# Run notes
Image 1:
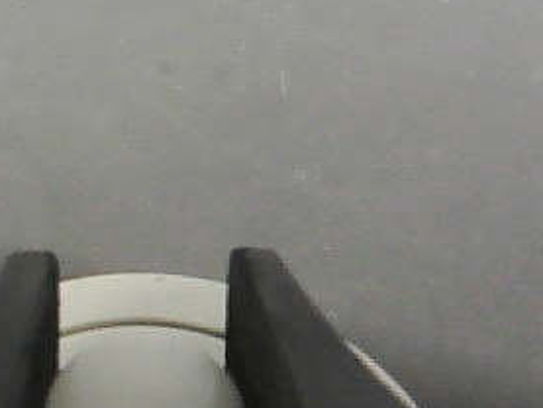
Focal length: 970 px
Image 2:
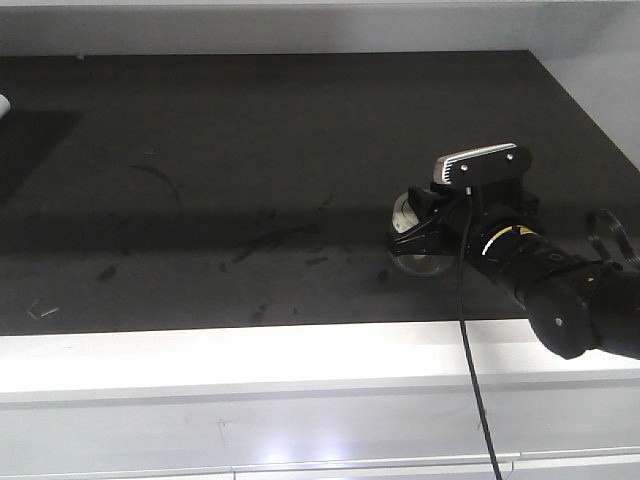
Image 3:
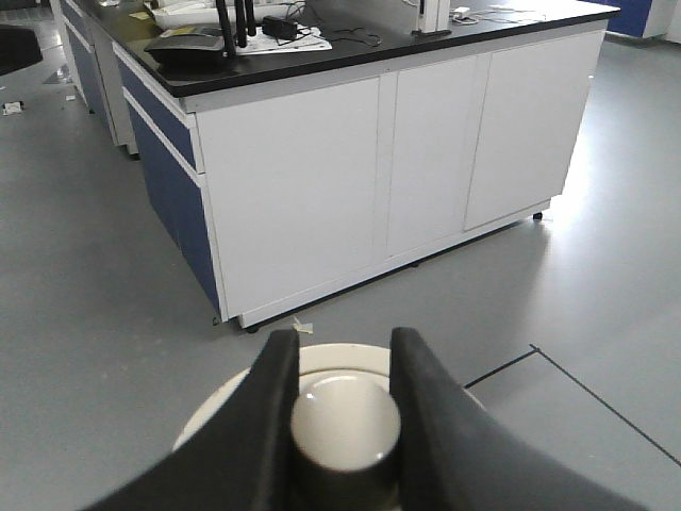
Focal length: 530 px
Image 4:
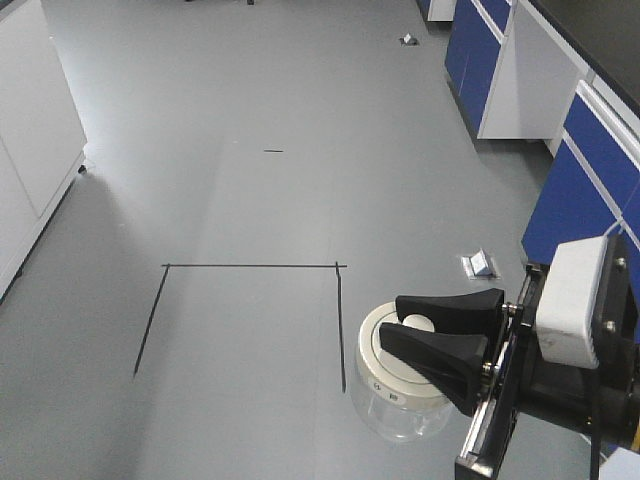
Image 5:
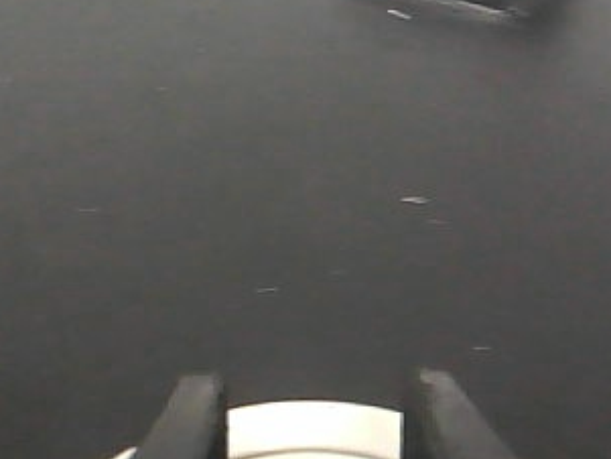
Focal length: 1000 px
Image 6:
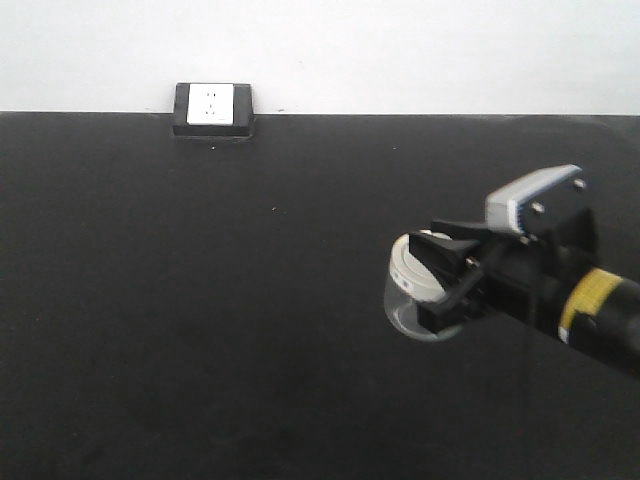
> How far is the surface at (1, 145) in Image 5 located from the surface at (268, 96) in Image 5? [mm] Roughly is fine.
161
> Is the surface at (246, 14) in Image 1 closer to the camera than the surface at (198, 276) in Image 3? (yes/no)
yes
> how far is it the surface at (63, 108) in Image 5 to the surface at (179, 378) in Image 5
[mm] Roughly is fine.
246
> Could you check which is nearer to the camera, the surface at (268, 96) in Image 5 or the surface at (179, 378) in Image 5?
surface at (179, 378) in Image 5
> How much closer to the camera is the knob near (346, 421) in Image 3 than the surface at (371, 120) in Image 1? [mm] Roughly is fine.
227
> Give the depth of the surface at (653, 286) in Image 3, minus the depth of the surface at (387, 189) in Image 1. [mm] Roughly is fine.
1486
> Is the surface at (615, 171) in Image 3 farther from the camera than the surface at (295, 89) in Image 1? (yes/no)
yes
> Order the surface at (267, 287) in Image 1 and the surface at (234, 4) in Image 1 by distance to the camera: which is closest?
surface at (267, 287) in Image 1
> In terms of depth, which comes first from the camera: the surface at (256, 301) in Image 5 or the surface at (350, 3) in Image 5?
surface at (256, 301) in Image 5
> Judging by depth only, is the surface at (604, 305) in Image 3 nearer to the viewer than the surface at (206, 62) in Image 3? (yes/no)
no
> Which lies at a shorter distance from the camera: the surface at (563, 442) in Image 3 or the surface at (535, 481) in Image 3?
surface at (535, 481) in Image 3
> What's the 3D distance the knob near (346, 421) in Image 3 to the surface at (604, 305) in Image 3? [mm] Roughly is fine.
1819
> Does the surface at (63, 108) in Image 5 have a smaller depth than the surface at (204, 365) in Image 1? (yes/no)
no
